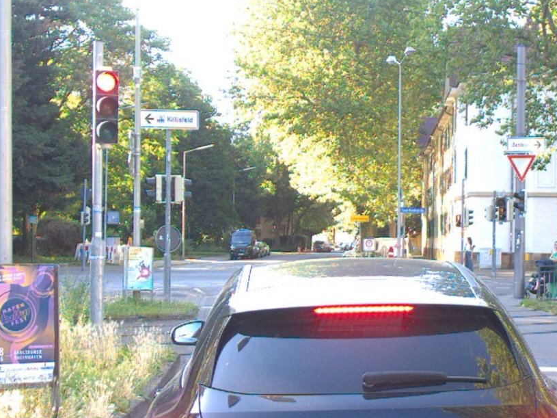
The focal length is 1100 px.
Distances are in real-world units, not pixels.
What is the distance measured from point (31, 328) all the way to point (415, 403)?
533 cm

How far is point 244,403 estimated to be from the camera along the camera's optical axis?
12.2 ft

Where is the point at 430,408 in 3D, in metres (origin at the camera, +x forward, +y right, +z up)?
(3.68, 0.51, -0.64)

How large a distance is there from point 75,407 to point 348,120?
5439 cm

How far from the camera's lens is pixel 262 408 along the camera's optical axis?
3723mm

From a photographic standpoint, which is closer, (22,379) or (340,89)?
(22,379)

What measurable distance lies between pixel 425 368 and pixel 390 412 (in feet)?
0.95

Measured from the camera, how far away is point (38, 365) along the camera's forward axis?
843 cm

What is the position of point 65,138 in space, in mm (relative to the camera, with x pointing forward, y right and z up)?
(62617, -11824, 3720)

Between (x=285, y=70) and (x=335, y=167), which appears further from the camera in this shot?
(x=335, y=167)

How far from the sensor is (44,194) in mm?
60098

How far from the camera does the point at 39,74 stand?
207 ft

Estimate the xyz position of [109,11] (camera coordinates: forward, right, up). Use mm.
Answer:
(67103, -10060, 11219)

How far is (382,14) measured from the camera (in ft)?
205

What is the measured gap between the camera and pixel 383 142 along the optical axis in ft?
212

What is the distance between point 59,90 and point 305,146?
49.2 feet

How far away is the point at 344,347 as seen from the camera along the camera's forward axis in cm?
391

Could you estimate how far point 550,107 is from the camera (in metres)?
47.3

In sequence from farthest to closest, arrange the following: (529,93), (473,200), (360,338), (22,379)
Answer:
(473,200), (529,93), (22,379), (360,338)

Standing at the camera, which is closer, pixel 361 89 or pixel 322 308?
pixel 322 308

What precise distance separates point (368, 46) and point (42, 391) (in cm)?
5404

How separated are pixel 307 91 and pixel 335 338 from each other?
6164 centimetres

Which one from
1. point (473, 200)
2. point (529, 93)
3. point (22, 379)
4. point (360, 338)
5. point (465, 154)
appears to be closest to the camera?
point (360, 338)
